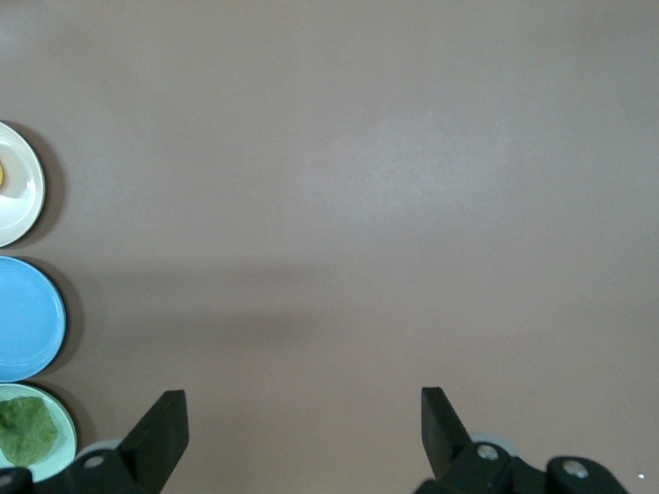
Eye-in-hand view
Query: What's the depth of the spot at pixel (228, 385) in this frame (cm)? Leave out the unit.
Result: 63.5
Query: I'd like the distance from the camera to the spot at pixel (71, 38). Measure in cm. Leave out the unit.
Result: 59.4
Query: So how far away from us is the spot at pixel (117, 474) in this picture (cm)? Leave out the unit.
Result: 9.8
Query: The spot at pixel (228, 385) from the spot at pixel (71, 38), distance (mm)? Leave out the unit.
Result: 583
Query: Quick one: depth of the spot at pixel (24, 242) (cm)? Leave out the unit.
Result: 62.2
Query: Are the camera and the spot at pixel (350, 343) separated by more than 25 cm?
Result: yes
